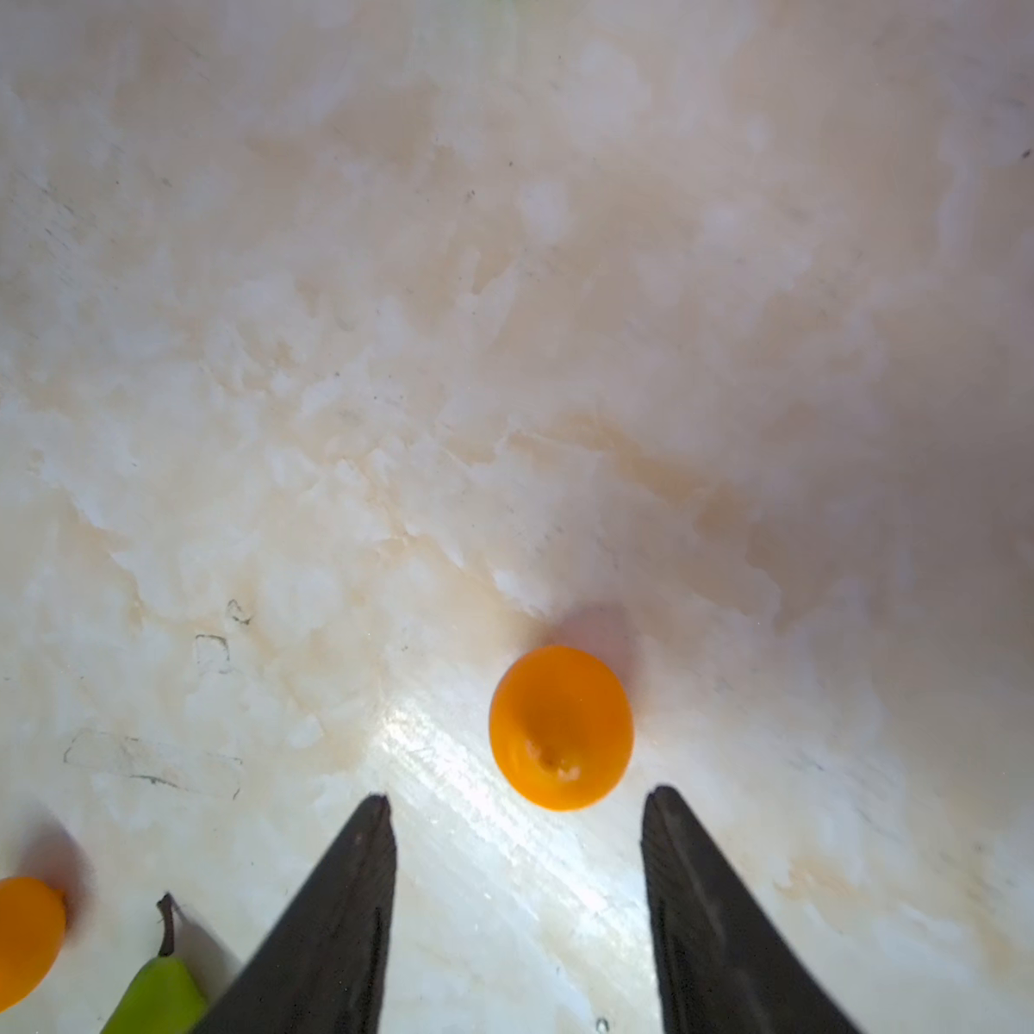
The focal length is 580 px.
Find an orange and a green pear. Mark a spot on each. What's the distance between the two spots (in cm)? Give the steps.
Orange: pixel (560, 716), depth ≈ 12.2 cm
Green pear: pixel (164, 1003), depth ≈ 16.4 cm
Difference across the image ≈ 14.2 cm
Depth difference = 16.4 - 12.2 = 4.2 cm
Distance = sqrt(difference across the image^2 + depth difference^2) = sqrt(14.2^2 + 4.2^2) = 14.8 cm
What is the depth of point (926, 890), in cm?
12.8
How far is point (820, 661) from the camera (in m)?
0.135
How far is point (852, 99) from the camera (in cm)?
13.5
